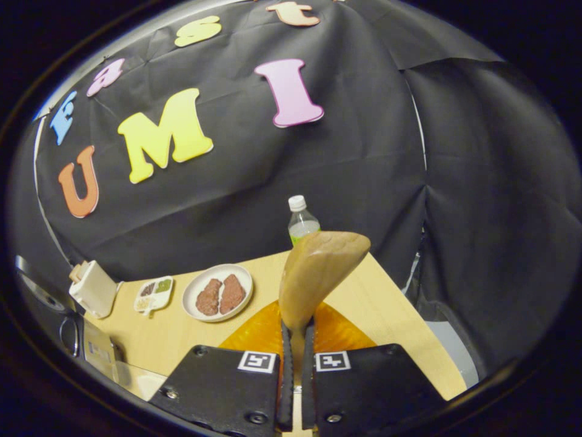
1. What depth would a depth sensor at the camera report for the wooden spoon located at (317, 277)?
8.5 centimetres
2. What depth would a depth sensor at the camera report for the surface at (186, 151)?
56.0 centimetres
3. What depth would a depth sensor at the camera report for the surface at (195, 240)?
67.4 centimetres
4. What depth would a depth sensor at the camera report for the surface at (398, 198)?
68.4 centimetres
